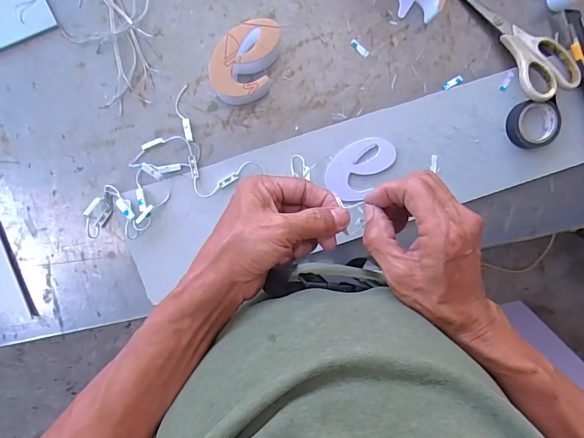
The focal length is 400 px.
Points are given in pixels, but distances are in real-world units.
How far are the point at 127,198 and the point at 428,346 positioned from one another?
362 millimetres

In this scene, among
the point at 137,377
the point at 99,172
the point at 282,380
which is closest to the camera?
the point at 282,380

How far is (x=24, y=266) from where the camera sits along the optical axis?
47.4 centimetres

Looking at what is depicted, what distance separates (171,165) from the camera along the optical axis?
0.471m

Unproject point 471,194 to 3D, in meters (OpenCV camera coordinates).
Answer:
(0.225, -0.030, 0.504)

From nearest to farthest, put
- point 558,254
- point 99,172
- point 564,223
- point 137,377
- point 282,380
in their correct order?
point 282,380 < point 137,377 < point 99,172 < point 564,223 < point 558,254

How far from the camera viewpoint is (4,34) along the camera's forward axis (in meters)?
0.451

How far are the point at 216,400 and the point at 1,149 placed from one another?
0.397m

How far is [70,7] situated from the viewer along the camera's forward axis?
455 mm

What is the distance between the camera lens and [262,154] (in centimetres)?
47.3

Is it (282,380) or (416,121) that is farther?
(416,121)

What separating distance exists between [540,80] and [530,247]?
37.75 inches

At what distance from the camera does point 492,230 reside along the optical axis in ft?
1.701

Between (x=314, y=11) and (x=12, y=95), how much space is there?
1.183 feet

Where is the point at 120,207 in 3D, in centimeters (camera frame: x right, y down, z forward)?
(-19.6, -1.4, 46.1)

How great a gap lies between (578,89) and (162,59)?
1.622ft

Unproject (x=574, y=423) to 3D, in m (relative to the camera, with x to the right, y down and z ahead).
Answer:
(0.203, 0.147, 0.290)

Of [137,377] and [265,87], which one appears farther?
[265,87]

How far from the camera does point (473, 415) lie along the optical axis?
247 mm

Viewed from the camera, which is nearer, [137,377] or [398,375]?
[398,375]

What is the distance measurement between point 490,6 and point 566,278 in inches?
45.24

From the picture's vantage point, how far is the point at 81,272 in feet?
1.586

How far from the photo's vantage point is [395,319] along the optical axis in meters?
0.293
